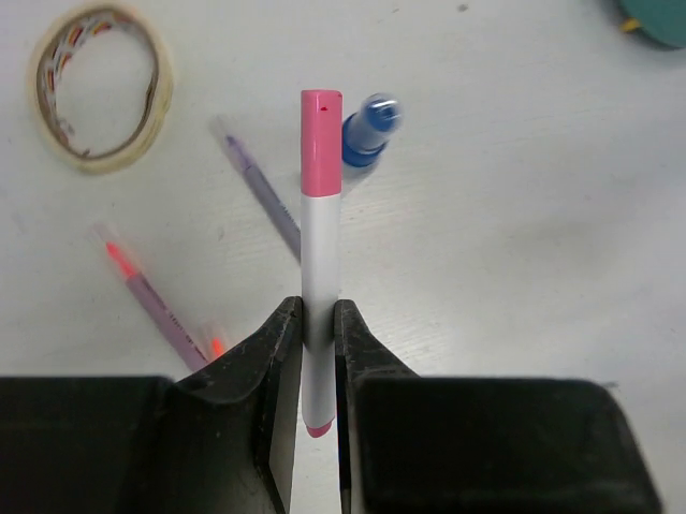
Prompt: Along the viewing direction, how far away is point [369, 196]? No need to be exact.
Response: Roughly 30 centimeters.

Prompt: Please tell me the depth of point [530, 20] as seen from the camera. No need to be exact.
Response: Roughly 34 centimeters.

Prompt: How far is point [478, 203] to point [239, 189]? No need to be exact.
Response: Roughly 18 centimeters.

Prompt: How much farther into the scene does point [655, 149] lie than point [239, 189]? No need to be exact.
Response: Roughly 8 centimeters.

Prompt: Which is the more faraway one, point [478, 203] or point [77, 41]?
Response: Point [478, 203].

